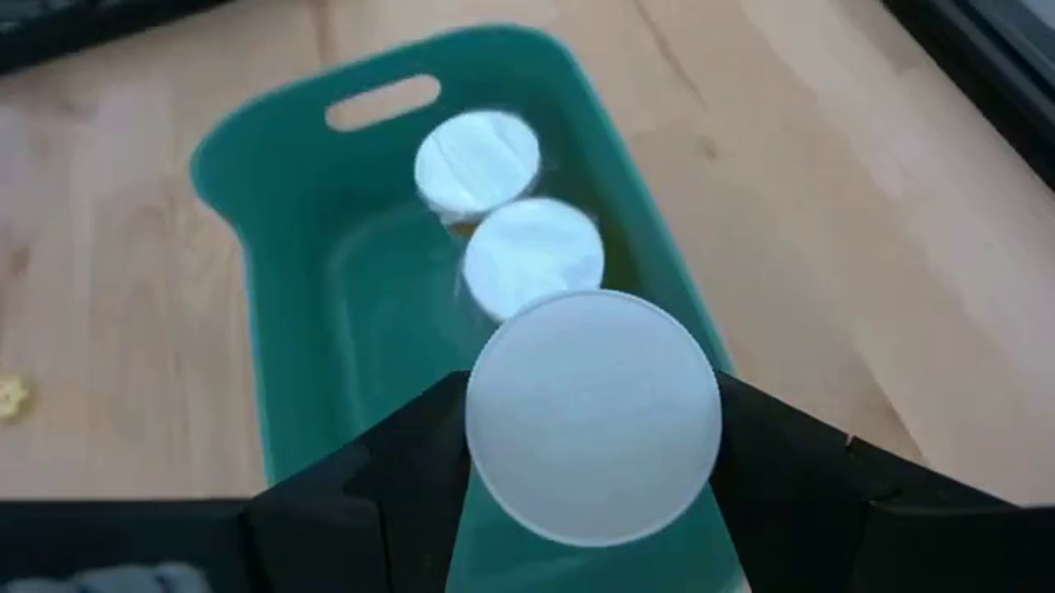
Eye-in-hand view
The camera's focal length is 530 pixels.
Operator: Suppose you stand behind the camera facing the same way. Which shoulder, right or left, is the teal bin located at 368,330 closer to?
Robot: left
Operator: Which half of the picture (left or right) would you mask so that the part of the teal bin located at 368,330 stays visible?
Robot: right
